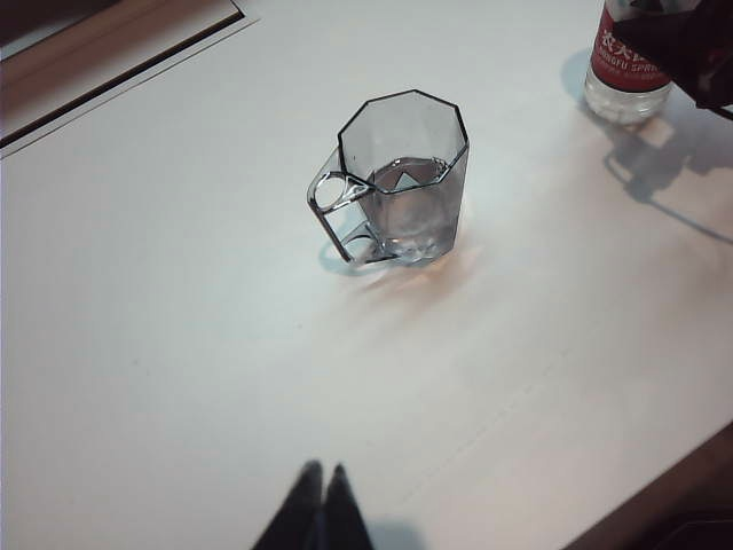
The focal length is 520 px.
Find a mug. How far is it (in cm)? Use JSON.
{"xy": [404, 172], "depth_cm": 39.0}
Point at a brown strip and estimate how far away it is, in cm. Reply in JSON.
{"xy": [103, 57], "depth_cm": 56.6}
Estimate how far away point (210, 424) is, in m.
0.359
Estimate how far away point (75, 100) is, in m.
0.542
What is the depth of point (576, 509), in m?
0.301
